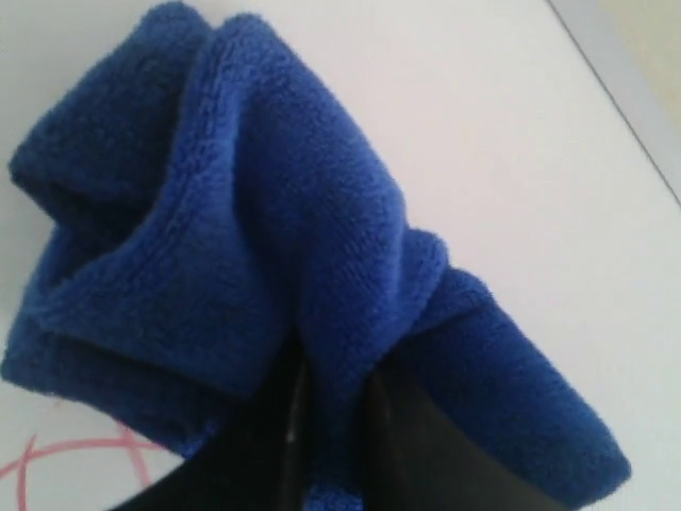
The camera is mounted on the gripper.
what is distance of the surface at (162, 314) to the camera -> Somewhere near 94 mm.
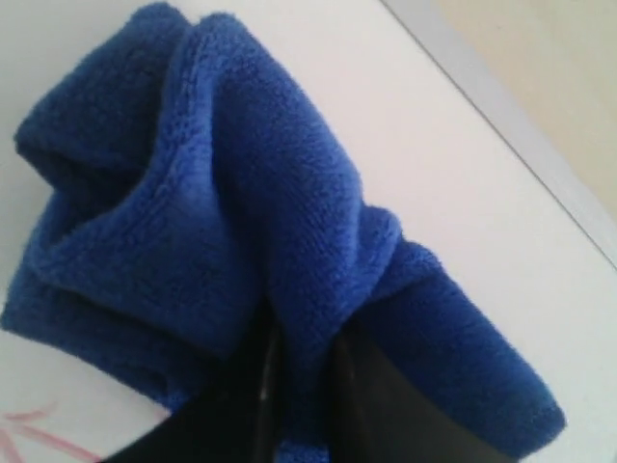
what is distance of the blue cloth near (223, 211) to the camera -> Somewhere near 96 mm.
